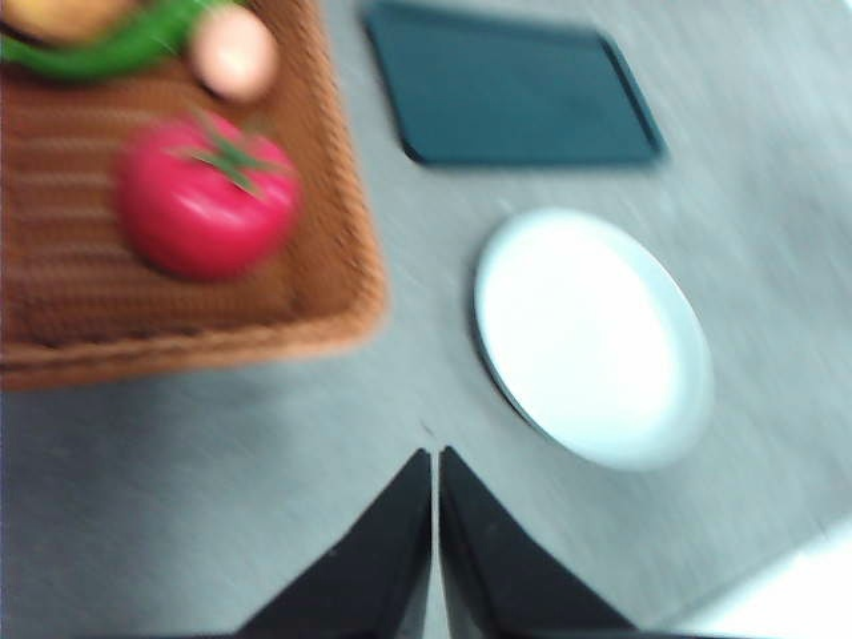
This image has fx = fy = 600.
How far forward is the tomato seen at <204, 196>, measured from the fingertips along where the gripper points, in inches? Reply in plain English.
The along-axis distance from the fingertips to the tomato seen at <204, 196> works out to 6.5in.
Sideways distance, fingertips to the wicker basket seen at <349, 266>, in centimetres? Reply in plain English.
The arm's lateral step to align the jaws with the wicker basket seen at <349, 266> is 4.6cm left.
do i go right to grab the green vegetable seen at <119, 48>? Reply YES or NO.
NO
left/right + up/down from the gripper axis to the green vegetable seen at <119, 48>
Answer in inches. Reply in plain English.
Aligning the claw with the green vegetable seen at <119, 48> in the gripper frame takes 6.9in left and 3.7in up.
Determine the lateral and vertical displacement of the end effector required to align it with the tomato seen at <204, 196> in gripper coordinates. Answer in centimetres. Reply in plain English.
The sideways and vertical offset from the gripper's axis to the tomato seen at <204, 196> is 10.3cm left and 2.9cm up.
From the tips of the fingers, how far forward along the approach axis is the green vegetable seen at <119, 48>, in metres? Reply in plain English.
Along where the gripper points, the separation between its tips and the green vegetable seen at <119, 48> is 0.261m.
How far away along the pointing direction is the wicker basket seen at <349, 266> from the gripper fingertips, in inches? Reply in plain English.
The axial distance from the jaws to the wicker basket seen at <349, 266> is 7.7in.
